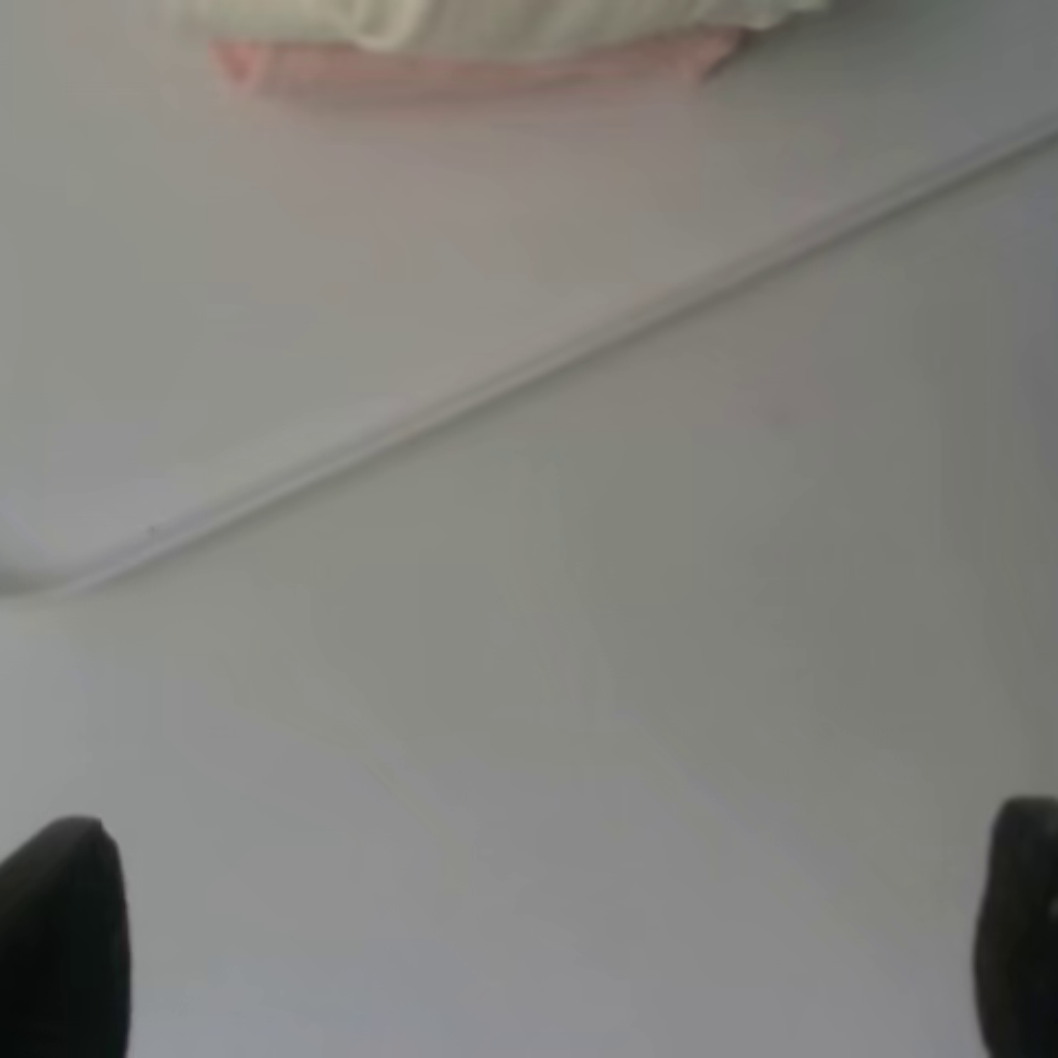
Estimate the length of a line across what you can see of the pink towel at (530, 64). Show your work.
True size ≈ 11.6 cm
Edge pixels: (228, 72), (726, 59)
Size in the image = √((726 - 228)² + (72 - 59)²) = 498 px
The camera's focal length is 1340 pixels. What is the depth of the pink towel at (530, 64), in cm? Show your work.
Depth = focal length × true size / size in the image = 1340 × 11.6 / 498 = 31.2 cm
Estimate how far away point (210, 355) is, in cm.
29.9
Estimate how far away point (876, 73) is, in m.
0.335
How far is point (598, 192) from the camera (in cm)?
32.0
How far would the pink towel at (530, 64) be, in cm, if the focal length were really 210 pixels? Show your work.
Depth = focal length × true size / size in the image = 210 × 11.6 / 498 = 4.9 cm
